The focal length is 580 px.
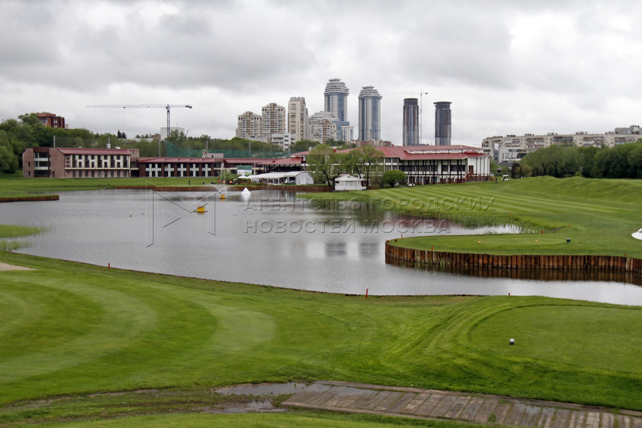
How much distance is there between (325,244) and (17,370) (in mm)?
32789

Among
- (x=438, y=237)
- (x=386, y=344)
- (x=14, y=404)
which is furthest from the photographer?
(x=438, y=237)

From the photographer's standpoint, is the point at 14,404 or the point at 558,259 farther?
the point at 558,259

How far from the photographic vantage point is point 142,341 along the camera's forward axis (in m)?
14.4

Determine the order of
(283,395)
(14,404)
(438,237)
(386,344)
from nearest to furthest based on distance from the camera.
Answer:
(14,404), (283,395), (386,344), (438,237)

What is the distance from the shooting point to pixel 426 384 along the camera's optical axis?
12516 mm

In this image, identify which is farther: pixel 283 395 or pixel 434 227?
pixel 434 227

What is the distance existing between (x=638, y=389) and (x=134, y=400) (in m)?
9.59

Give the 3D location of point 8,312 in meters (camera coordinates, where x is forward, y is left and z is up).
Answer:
(15.59, 8.40, -2.64)

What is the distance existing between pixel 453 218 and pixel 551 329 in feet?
154

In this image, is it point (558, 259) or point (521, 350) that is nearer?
point (521, 350)

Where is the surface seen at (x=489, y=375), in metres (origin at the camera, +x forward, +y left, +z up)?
(12.31, -3.57, -3.41)

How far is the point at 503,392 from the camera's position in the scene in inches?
459

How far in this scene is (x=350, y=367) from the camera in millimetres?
13984

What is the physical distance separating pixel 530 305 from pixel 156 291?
12.7 metres

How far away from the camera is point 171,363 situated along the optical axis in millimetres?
13273

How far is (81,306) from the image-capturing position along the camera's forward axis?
17016 millimetres

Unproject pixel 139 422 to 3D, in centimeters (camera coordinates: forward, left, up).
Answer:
(979, 306, -351)

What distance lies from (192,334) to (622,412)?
1021 centimetres

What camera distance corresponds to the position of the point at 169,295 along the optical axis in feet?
66.9

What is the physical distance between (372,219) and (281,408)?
52150mm

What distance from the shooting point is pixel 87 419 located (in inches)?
391

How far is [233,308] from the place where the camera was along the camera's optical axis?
18969 mm
